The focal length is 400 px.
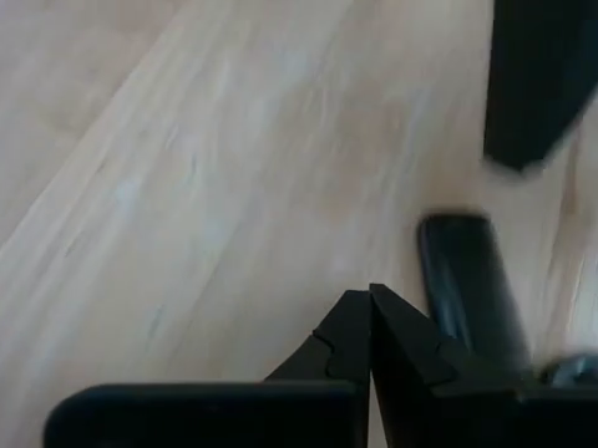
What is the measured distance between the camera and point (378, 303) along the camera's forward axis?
0.296 ft

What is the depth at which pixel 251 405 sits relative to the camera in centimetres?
3.5

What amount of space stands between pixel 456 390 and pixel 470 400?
0.033 feet

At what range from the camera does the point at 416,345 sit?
0.069m

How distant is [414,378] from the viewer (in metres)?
0.062

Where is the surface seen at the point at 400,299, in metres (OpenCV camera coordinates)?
(0.023, 0.017, 0.091)

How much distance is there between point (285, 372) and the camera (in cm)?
6.2

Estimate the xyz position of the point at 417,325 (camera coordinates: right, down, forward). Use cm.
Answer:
(2.3, 2.0, 7.8)

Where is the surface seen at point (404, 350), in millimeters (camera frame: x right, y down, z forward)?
(18, 22, 68)

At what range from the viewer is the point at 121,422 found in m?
0.037

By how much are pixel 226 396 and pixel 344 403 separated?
1.0 cm

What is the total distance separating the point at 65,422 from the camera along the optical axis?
1.49 inches

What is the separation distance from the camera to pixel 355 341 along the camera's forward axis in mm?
72

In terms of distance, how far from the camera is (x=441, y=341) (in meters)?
0.070
